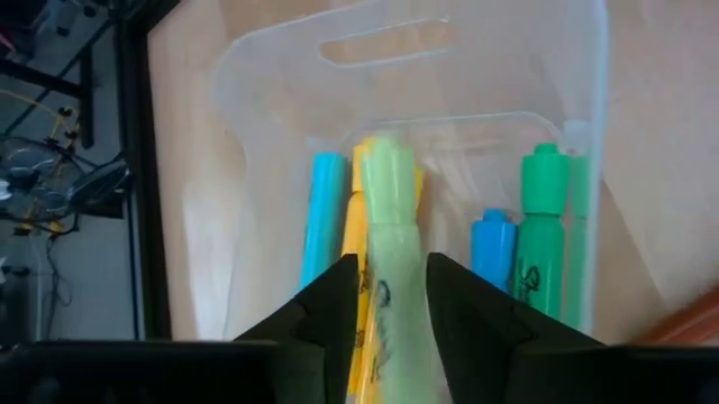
### If the image were rotated a full 360 degrees, which side would the green marker at pixel (545, 164) be on, right or left?
right

### Taking leftward in the camera view as positive, is the sideways position of the blue marker at pixel (492, 229) minus that of the gripper positive or negative?
negative

